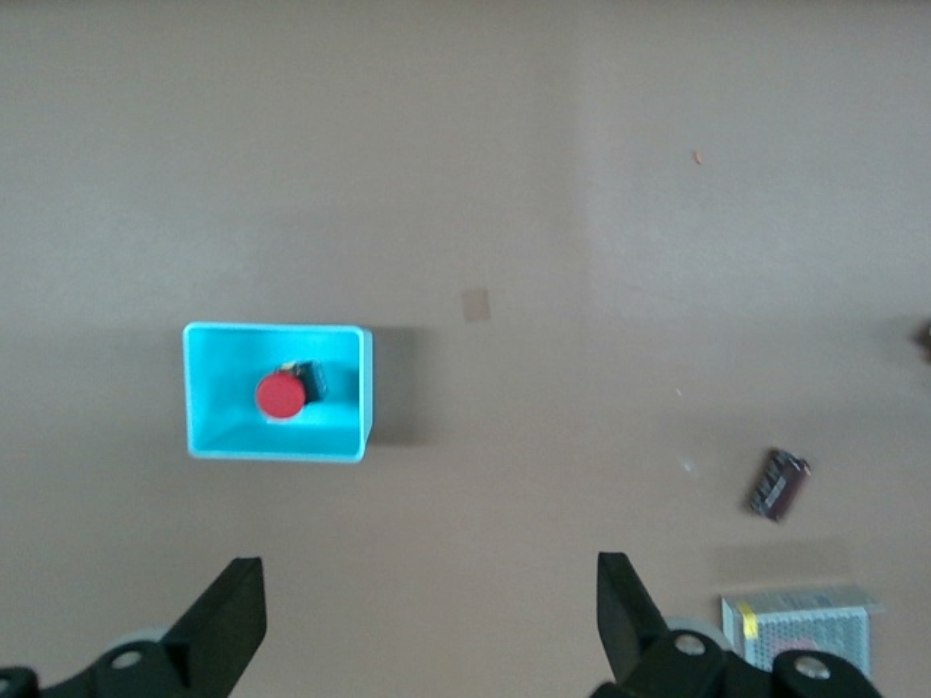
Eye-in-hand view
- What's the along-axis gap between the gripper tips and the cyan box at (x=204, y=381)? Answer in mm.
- 307 millimetres
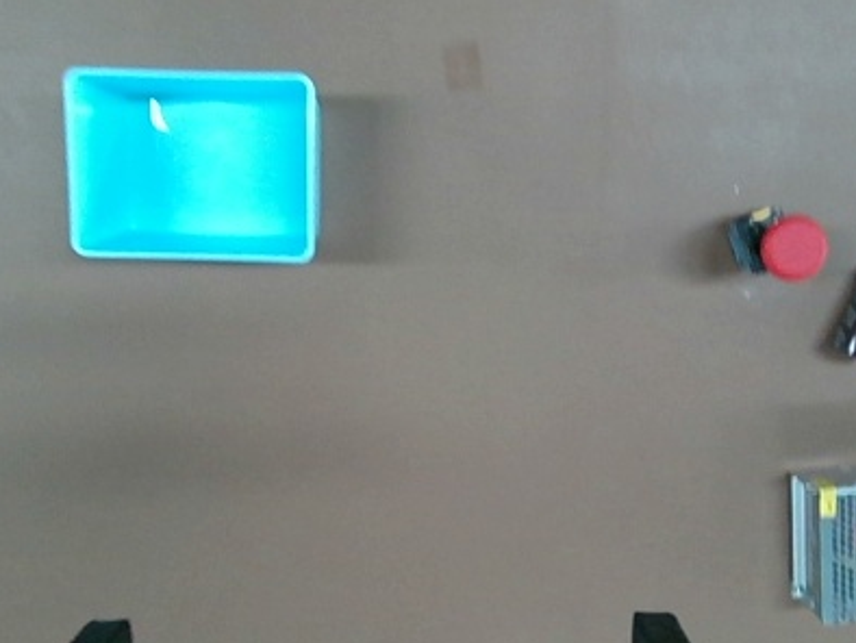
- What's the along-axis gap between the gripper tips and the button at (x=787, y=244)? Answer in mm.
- 335 millimetres
